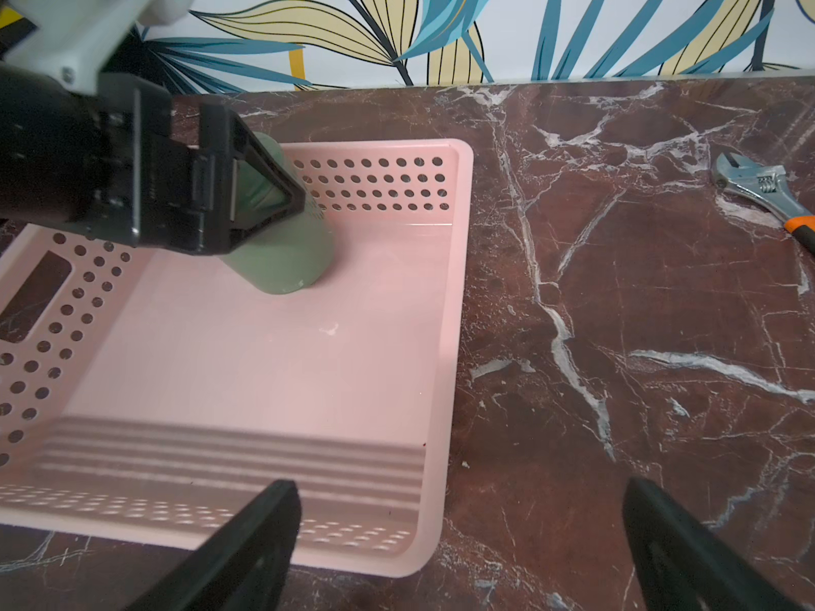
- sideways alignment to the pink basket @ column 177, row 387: left 9 in
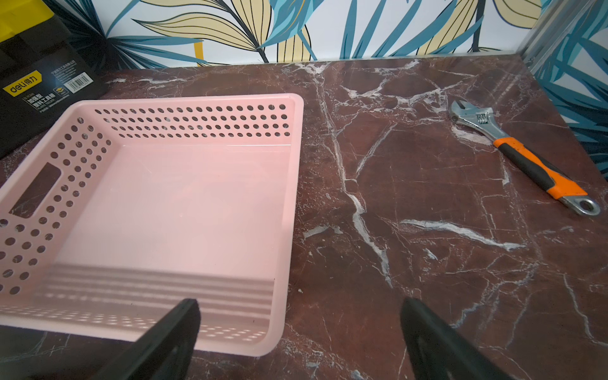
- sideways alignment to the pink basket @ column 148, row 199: left 9 in
